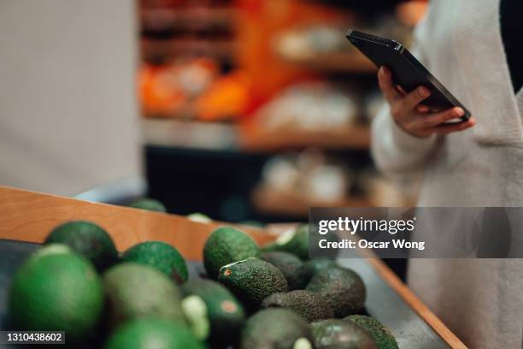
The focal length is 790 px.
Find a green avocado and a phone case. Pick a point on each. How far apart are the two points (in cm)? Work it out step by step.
Green avocado: at (56, 293), depth ≈ 61.9 cm
Phone case: at (405, 69), depth ≈ 76.6 cm
Offset in the image plane ≈ 35.6 cm
Depth offset = 76.6 - 61.9 = 14.7 cm
Total distance = sqrt(offset in the image plane^2 + depth offset^2) = sqrt(35.6^2 + 14.7^2) = 38.5 cm
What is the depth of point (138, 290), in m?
0.635
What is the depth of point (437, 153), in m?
0.972
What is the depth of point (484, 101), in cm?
84.5
